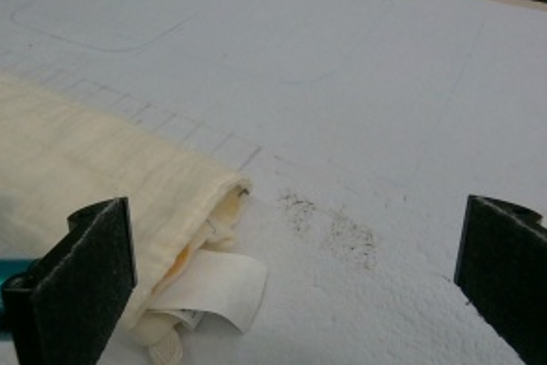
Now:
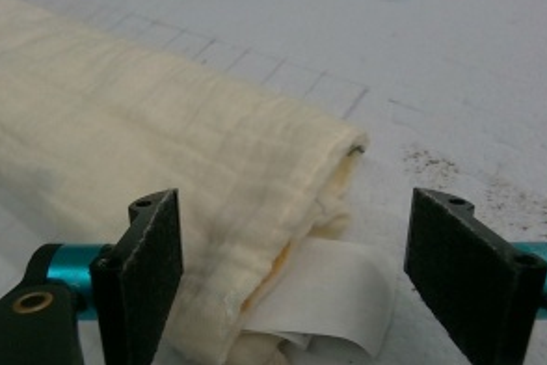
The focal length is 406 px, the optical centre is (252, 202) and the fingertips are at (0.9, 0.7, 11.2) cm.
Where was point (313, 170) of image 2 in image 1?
[207, 197]
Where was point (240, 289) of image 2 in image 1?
[153, 277]
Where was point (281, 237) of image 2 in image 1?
[183, 239]
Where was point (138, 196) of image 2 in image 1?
[78, 208]
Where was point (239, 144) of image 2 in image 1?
[156, 179]
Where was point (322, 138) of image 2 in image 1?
[215, 178]
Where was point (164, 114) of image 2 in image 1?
[104, 158]
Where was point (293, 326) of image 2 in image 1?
[186, 306]
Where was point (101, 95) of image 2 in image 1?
[57, 144]
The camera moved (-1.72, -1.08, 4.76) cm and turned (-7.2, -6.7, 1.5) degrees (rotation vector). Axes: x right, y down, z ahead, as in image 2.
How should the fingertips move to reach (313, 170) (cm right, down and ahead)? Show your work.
In image 1: (207, 197)
Lens distortion: small
Without the rotation = (207, 197) rotated by (7.2, 6.7, -1.5) degrees = (254, 146)
Shift in x = 254 - 313 = -59 px
Pixels from centre = 254 - 252 = 2 px
Depth = (focal length · move right - pixels from centre · move ahead) / shift = (406 · (-1.72) - 2 · 4.76) / (-59) = (-698.32 - 9.52) / (-59) = -707.84 / (-59) = 12.0 cm
Right of the camera = (x - centre x) · depth / focal length = (313 - 252) · 12.0 / 406 = 1.8 cm
Down from the camera = (y - centre y) · depth / focal length = (170 - 202) · 12.0 / 406 = -0.9 cm
Offset = (right, down, depth) - fingertips = (1.8, -0.9, 12.0) - (0.9, 0.7, 11.2) = (0.9, -1.6, 0.8) cm
Between the fingers? maybe
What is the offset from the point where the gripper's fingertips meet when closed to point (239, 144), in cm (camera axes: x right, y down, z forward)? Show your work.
In image 1: (156, 179)
Lens distortion: small
Without the rotation = (156, 179) rotated by (7.2, 6.7, -1.5) degrees = (203, 130)
Shift in x = 203 - 239 = -36 px
Pixels from centre = 203 - 252 = -49 px
Depth = (focal length · move right - pixels from centre · move ahead) / shift = (406 · (-1.72) - (-49) · 4.76) / (-36) = (-698.32 - (-233.24)) / (-36) = -465.08 / (-36) = 12.9 cm
Right of the camera = (x - centre x) · depth / focal length = (239 - 252) · 12.9 / 406 = -0.4 cm
Down from the camera = (y - centre y) · depth / focal length = (144 - 202) · 12.9 / 406 = -1.8 cm
Offset = (right, down, depth) - fingertips = (-0.4, -1.8, 12.9) - (0.9, 0.7, 11.2) = (-1.3, -2.5, 1.7) cm
Between the fingers? no
